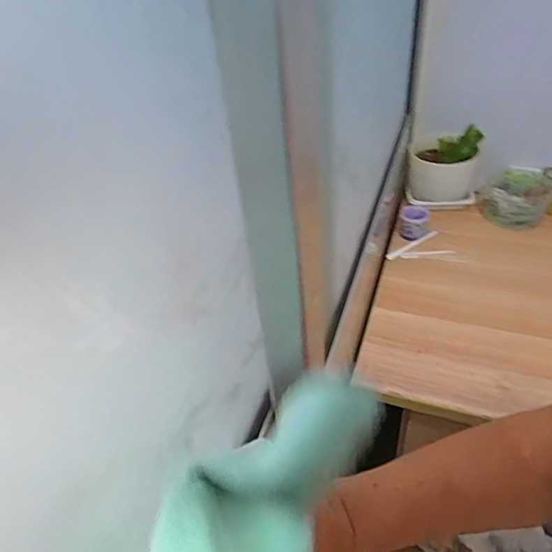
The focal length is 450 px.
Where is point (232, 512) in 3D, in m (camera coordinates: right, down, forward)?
(-0.024, 0.132, 0.251)

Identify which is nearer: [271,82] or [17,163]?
[271,82]

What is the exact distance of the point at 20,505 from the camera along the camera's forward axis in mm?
593

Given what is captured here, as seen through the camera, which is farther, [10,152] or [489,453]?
[10,152]

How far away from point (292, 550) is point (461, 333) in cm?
52.9

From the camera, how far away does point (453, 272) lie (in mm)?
795

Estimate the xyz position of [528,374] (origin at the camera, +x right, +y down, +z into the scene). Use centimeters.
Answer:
(35.1, 13.7, 62.5)

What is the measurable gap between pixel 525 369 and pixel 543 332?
0.301 feet

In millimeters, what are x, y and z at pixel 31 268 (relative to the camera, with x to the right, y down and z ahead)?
(-335, -10, 617)

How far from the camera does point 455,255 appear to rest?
0.832 metres

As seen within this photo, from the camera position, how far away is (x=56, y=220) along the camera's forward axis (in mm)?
601

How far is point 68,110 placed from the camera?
52.7cm

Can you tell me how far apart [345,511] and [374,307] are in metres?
0.434

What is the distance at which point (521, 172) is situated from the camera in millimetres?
932

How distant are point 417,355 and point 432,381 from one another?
4.8cm

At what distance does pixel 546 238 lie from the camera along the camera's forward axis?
0.838 metres

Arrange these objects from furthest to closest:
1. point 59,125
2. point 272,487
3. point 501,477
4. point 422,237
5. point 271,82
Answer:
1. point 422,237
2. point 59,125
3. point 501,477
4. point 272,487
5. point 271,82

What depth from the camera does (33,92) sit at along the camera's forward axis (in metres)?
0.521

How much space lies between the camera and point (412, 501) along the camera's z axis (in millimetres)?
348

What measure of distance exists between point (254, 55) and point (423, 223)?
70.1cm

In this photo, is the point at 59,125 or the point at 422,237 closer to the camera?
the point at 59,125

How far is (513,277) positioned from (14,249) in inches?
30.70

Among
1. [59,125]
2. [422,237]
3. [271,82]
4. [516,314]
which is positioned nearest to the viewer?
[271,82]
